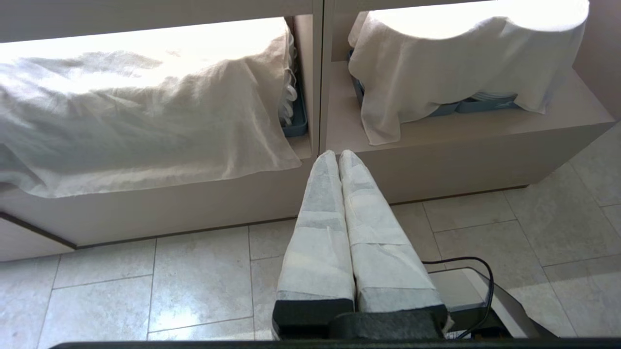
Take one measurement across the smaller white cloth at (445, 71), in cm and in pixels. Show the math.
Physical size ~ 52.0 cm
Opposite edges: (357, 79), (574, 60)
Size in pixels = sqrt((574 - 357)**2 + (79 - 60)**2) = 218 px
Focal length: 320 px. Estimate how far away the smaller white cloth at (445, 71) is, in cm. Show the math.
Depth = focal length * physical size / size in pixels = 320 * 52.0 / 218 = 76.3 cm
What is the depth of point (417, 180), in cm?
101.9
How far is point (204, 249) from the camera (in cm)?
110.9
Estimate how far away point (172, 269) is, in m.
1.080
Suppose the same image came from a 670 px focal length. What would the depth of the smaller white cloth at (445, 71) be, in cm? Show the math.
Depth = focal length * physical size / size in pixels = 670 * 52.0 / 218 = 159.8 cm
